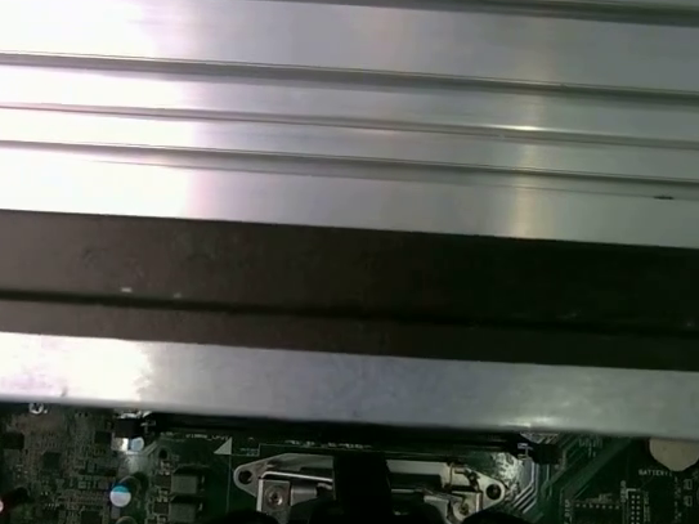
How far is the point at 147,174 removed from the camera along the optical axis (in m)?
0.23

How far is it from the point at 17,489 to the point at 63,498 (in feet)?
0.06

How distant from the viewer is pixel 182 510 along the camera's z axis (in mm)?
182

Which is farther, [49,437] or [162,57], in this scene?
[162,57]

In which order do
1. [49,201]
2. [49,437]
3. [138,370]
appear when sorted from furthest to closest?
[49,201], [49,437], [138,370]

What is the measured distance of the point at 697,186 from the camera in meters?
0.24

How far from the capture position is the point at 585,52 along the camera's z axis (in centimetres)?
23.1

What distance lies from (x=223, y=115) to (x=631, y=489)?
22.7 cm

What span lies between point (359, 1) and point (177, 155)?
0.11 metres

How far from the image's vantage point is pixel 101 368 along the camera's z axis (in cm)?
4.7

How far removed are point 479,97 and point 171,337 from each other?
0.699 feet

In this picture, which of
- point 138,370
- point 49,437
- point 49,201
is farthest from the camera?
point 49,201

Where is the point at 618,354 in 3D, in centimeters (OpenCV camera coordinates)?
(2.5, 0.9, 4.9)

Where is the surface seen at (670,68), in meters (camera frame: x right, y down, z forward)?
(0.142, -0.085, 0.232)

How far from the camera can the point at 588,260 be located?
4.9 cm

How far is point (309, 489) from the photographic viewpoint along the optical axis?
7.30 inches

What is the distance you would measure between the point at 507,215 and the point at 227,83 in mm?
140

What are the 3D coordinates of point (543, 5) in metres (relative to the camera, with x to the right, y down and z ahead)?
(0.087, -0.115, 0.234)

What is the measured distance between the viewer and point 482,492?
19.1 centimetres

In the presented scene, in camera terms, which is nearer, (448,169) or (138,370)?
(138,370)

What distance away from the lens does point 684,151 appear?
9.37 inches

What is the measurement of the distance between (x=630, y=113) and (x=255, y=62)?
0.17 metres
